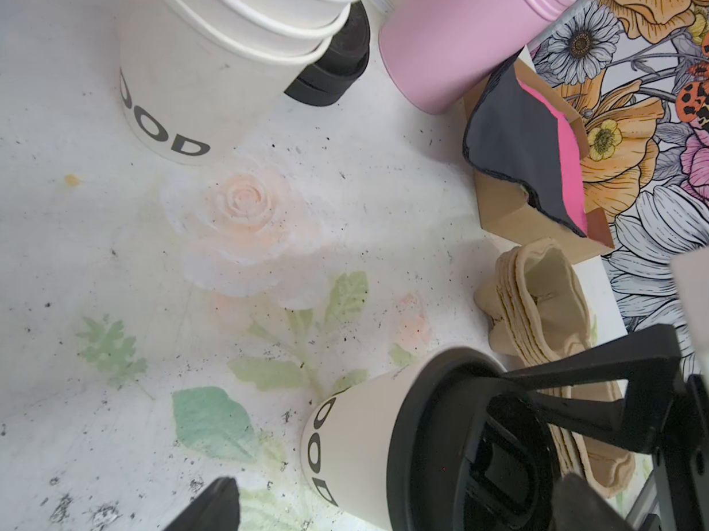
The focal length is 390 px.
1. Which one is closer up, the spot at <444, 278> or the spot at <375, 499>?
Pretty sure it's the spot at <375, 499>.
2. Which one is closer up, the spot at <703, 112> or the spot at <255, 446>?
Pretty sure it's the spot at <255, 446>.
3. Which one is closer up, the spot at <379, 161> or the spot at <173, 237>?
Pretty sure it's the spot at <173, 237>.
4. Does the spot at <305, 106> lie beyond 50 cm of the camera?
no
